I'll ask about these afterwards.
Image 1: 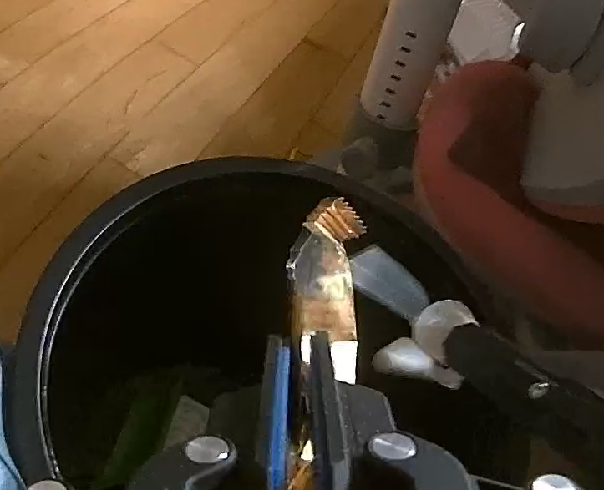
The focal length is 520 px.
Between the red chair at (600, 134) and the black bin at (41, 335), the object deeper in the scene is the red chair.
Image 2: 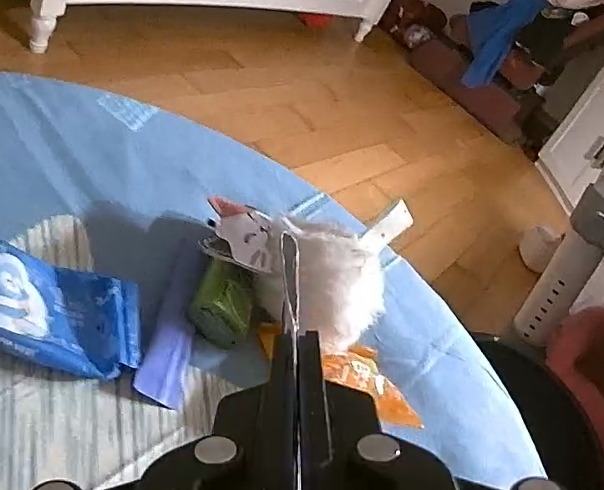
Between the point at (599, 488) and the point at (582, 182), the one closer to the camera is the point at (599, 488).
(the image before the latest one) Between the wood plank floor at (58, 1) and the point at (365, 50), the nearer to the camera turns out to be the wood plank floor at (58, 1).
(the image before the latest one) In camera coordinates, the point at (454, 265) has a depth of 321 millimetres.
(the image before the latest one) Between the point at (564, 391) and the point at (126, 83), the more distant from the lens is the point at (126, 83).
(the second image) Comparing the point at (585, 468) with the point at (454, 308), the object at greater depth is the point at (454, 308).
